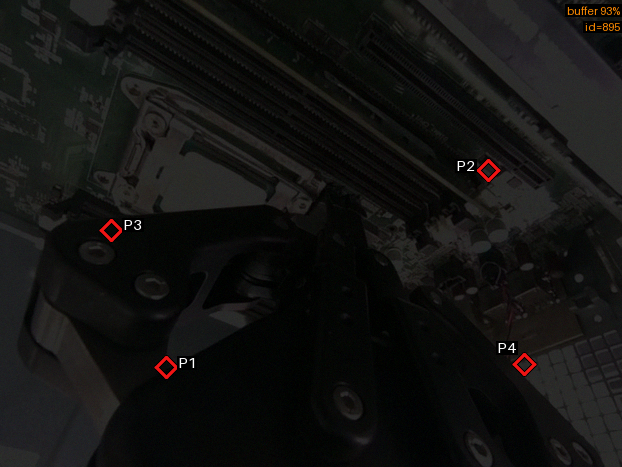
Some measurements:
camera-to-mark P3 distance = 3.0 inches
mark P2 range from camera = 6.1 inches
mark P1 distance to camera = 2.7 inches
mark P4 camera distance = 7.4 inches
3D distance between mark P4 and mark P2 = 4.0 inches
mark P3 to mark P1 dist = 1.2 inches
